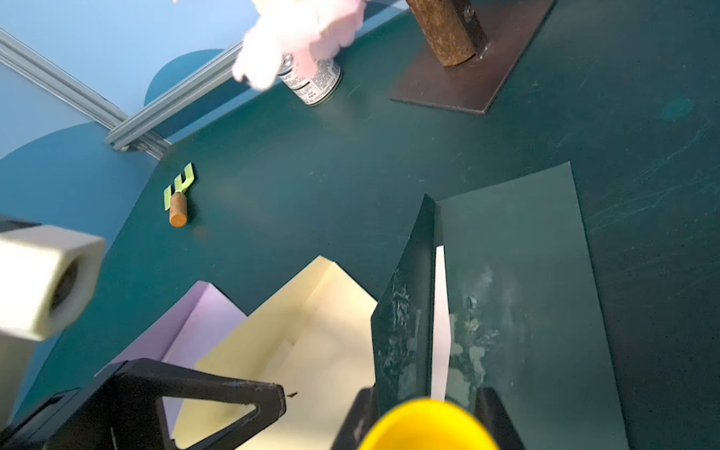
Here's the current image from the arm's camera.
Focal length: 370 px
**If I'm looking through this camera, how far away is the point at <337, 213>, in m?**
0.389 meters

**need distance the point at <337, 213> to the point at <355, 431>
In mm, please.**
305 millimeters

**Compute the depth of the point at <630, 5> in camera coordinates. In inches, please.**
10.8 inches

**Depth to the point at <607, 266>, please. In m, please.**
0.201 meters

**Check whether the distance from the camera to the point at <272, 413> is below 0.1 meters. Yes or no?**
no

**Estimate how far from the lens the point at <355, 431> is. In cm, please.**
8.9 centimeters

